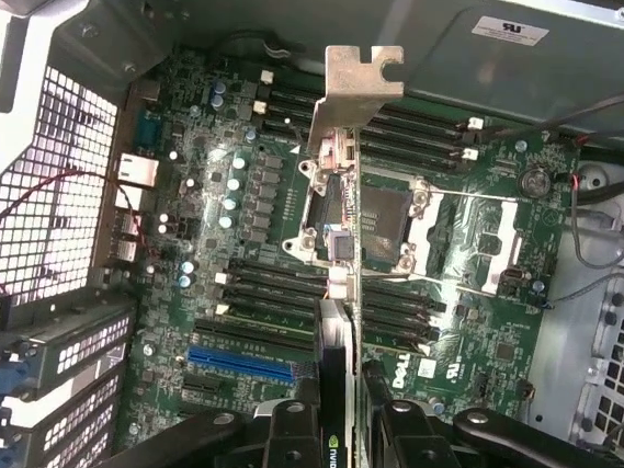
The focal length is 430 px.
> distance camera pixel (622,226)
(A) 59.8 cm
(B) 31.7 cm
B
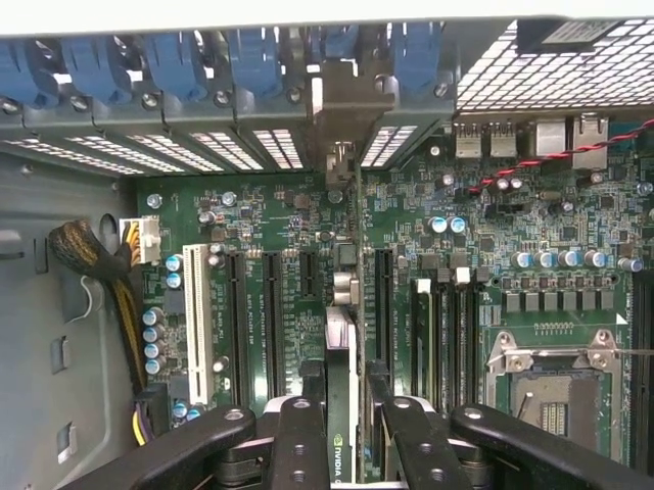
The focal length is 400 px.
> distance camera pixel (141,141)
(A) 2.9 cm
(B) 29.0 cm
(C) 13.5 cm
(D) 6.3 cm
C
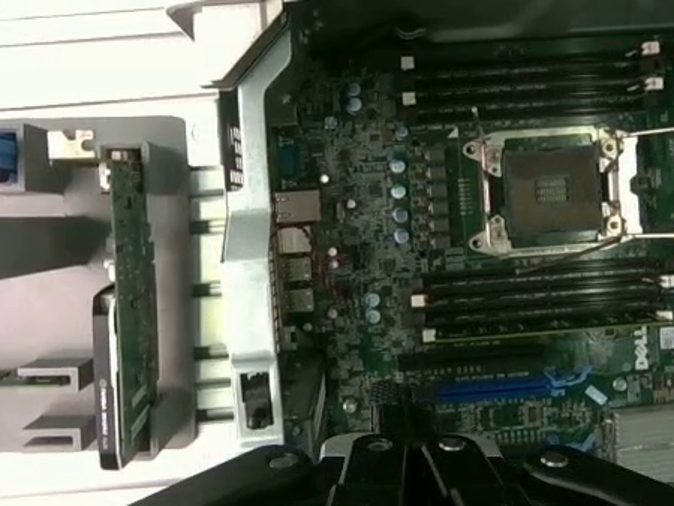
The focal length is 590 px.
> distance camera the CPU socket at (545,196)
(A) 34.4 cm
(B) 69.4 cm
A
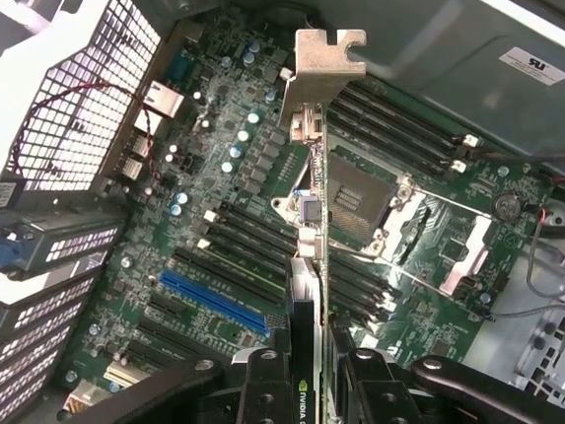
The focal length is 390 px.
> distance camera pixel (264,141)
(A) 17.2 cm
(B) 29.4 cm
B
